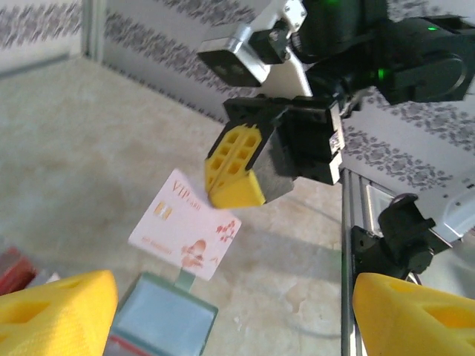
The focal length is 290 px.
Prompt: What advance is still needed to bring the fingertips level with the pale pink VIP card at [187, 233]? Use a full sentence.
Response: Ignoring sideways offset, the pale pink VIP card at [187, 233] is ahead of the fingertips along the tool axis by 0.096 m.

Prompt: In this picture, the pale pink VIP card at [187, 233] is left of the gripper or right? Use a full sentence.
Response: Compared with the jaws, the pale pink VIP card at [187, 233] is off to the left.

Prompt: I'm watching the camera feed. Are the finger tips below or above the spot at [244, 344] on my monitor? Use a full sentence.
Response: In the photo, the finger tips are above the spot at [244, 344].

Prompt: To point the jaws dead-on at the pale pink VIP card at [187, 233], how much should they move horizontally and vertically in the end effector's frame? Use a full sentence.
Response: To center the pale pink VIP card at [187, 233] on the tool axis, the gripper moves 0.033 m to the left and 0.050 m down.

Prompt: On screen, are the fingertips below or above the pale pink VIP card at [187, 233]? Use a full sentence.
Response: The fingertips appear below the pale pink VIP card at [187, 233] in the 2D image.

